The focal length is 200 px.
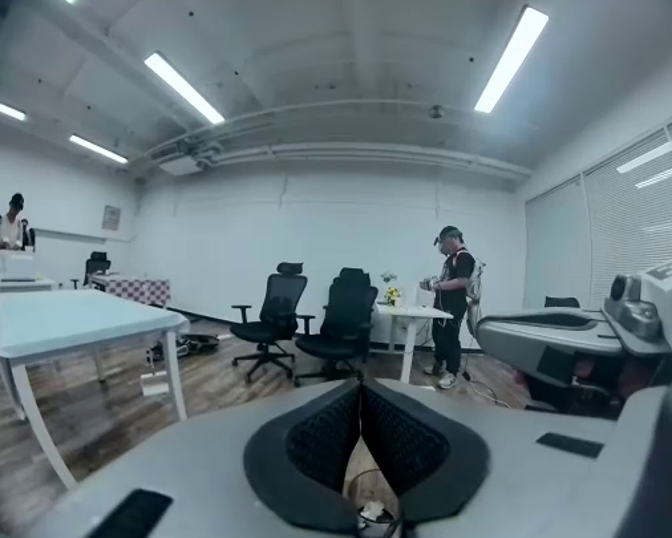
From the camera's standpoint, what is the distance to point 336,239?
2.86 meters

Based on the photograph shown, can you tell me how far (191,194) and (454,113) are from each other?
4.62 m

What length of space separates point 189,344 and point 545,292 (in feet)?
13.85

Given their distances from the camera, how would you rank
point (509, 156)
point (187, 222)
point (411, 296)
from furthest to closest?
point (187, 222) > point (509, 156) > point (411, 296)

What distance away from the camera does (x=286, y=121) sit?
2.56m

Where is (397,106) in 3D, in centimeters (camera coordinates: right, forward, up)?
(77.1, 221.2, 219.8)

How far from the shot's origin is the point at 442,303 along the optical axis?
1.68 meters

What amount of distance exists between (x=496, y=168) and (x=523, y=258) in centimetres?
140.3

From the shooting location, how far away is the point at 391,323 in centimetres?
262.5

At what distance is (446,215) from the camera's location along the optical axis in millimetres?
2570

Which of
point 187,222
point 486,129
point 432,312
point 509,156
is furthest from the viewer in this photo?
point 187,222

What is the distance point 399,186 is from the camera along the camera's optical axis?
274.1 cm

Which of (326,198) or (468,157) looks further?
(326,198)

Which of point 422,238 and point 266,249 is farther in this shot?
point 266,249

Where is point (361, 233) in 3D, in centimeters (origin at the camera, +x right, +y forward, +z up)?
(36.2, 279.8, 51.2)

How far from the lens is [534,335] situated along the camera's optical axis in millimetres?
90

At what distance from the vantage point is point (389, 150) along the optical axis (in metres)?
2.29

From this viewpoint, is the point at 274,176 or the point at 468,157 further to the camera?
the point at 274,176

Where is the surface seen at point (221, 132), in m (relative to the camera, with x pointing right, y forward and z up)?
(-1.898, 2.734, 2.216)

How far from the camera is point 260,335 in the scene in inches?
64.43

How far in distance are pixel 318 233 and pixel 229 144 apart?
226.6cm

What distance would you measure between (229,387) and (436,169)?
3663mm

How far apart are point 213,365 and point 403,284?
2.44 m
